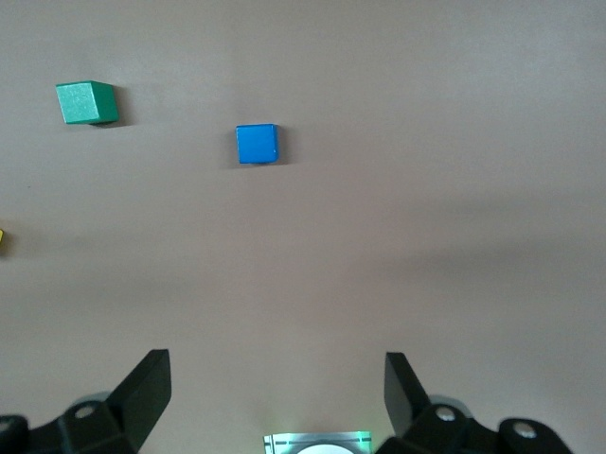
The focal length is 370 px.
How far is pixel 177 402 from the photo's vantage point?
0.655 m

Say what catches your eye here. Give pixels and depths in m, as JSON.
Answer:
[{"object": "blue cube", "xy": [257, 144], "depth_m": 0.488}, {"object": "green cube", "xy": [88, 103], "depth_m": 0.476}]

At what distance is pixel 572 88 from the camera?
1.654 feet

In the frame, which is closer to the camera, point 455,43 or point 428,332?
point 455,43

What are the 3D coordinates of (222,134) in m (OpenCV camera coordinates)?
(-0.119, -0.136, 0.530)

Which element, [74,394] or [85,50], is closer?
[85,50]

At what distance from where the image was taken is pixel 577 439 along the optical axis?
2.163 feet

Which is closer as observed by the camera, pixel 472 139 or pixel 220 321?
pixel 472 139

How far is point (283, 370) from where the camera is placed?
2.077 feet

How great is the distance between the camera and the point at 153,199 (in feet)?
1.829

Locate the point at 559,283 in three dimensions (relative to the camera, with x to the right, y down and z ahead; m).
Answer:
(0.405, 0.088, 0.580)

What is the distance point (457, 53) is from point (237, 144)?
1.085 ft

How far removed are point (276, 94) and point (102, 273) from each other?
0.399m

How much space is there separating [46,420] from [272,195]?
1.968ft

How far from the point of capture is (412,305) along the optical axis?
23.45 inches

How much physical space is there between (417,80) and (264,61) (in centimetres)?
21.3

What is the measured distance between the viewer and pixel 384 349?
24.34 inches

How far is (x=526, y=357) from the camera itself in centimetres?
61.7
